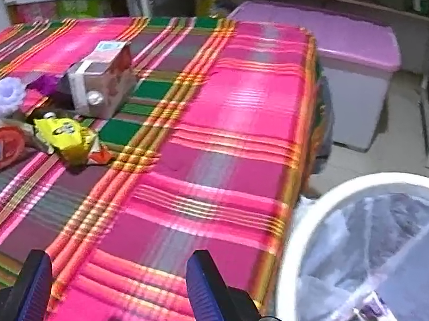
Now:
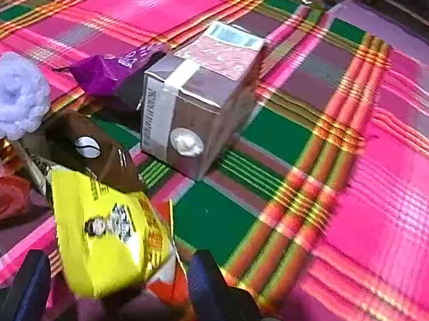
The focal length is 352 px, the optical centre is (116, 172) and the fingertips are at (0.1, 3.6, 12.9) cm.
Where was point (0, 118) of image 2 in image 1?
[6, 102]
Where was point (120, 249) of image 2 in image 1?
[70, 136]
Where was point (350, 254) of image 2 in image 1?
[198, 124]
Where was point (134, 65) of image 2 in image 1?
[63, 75]
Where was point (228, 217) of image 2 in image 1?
[127, 128]
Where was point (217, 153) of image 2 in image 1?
[117, 105]
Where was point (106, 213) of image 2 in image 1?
[61, 125]
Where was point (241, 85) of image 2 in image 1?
[117, 66]
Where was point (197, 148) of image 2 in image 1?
[100, 98]
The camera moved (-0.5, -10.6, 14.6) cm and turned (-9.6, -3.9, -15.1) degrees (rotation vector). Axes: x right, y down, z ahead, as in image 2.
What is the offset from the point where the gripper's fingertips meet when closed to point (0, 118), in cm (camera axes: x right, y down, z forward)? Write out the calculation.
In image 1: (6, 102)
Lens distortion: too large to triangulate
Estimated depth ≈ 13.1 cm
Right of the camera ≈ -4.5 cm
Down from the camera ≈ -2.1 cm
Offset = (right, down, depth) - fingertips = (-4.5, -2.1, 13.1) - (0.1, 3.6, 12.9) = (-4.6, -5.7, 0.2) cm
Would the fingertips close on that exact spot? no
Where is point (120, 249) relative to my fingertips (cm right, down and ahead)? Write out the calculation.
In image 1: (70, 136)
Lens distortion: small
With the camera's turn undone = (70, 136) rotated by (9.6, 3.9, 15.1) degrees = (112, 68)
Parallax in y = 68 - 249 = -181 px
Pixels from centre = 68 - 172 = -104 px
Depth = (focal length × move down - pixels from centre × move ahead) / parallax = (352 × (-10.6) - (-104) × 14.6) / (-181) = (-3731.2 - (-1518.4)) / (-181) = -2212.8 / (-181) = 12.2 cm
Right of the camera = (x - centre x) × depth / focal length = (120 - 116) × 12.2 / 352 = 0.1 cm
Down from the camera = (y - centre y) × depth / focal length = (249 - 172) × 12.2 / 352 = 2.7 cm
Offset = (right, down, depth) - fingertips = (0.1, 2.7, 12.2) - (0.1, 3.6, 12.9) = (0.0, -0.9, -0.7) cm
Would the fingertips close on that exact spot? maybe
